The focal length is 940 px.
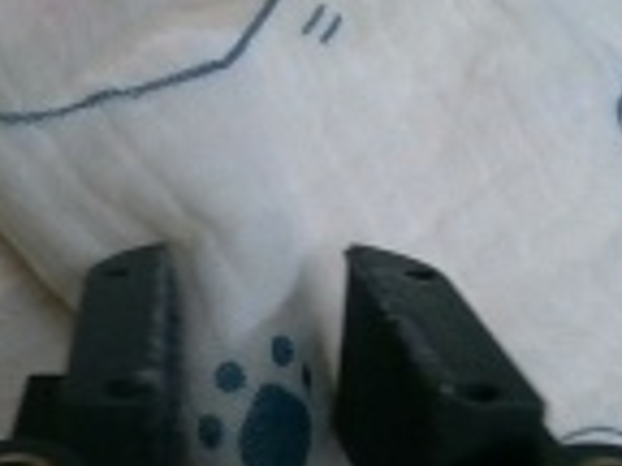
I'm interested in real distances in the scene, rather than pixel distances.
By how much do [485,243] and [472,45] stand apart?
0.084 ft

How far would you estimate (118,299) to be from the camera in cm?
8.2

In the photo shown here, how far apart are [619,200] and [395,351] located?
64 mm

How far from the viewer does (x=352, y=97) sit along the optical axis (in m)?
0.107

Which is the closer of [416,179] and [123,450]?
[123,450]

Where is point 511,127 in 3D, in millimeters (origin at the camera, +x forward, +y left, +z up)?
(115, -23, 12)

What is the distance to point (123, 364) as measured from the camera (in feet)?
0.237

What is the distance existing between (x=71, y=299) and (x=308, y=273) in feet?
0.103

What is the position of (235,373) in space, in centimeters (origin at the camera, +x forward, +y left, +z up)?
(8.8, 0.7, -1.3)

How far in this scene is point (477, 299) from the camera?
4.14 inches

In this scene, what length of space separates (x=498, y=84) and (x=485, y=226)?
1.9 centimetres

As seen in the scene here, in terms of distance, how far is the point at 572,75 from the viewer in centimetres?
12.8

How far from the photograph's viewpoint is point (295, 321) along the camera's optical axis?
0.301 feet

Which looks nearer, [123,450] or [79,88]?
[123,450]

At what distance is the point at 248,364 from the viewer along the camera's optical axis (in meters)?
0.088

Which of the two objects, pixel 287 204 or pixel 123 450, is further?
pixel 287 204

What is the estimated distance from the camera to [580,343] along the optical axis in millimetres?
116

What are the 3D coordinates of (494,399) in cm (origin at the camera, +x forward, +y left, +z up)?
(7.2, -1.3, -1.3)

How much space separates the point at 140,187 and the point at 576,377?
54mm

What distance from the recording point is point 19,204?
4.21 inches
